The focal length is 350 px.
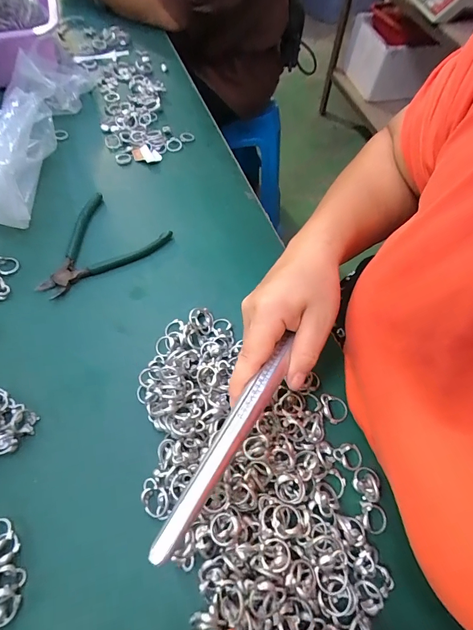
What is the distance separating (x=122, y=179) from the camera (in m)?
0.474

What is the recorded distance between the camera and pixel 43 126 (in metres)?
0.474

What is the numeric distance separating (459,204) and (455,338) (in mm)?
75

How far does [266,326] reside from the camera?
0.823ft

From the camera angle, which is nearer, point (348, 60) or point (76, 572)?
point (76, 572)

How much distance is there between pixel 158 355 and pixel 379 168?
0.267 meters

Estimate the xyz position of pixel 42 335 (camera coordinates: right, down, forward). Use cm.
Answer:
(-19.3, 2.1, 35.3)

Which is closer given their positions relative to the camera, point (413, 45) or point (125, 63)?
point (125, 63)

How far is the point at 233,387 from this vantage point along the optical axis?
0.843 ft

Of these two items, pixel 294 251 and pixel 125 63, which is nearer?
pixel 294 251

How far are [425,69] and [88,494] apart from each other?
152.9 centimetres

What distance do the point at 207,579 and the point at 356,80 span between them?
5.346 feet

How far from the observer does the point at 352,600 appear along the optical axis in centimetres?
24.9

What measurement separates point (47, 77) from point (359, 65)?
1261 millimetres

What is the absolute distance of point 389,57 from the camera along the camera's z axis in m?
1.161

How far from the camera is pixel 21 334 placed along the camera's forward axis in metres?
0.352

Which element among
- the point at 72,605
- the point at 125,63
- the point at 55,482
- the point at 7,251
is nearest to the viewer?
the point at 72,605

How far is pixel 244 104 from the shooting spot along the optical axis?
86.9 centimetres

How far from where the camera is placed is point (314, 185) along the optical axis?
1.618m

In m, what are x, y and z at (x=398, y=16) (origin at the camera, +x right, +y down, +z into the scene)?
(0.527, -0.974, 1.155)

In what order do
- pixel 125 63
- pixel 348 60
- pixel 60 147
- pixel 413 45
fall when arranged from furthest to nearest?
pixel 348 60 → pixel 413 45 → pixel 125 63 → pixel 60 147

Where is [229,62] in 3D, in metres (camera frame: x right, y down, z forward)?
(-0.014, -0.544, 0.763)

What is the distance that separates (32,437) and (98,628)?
0.150 meters
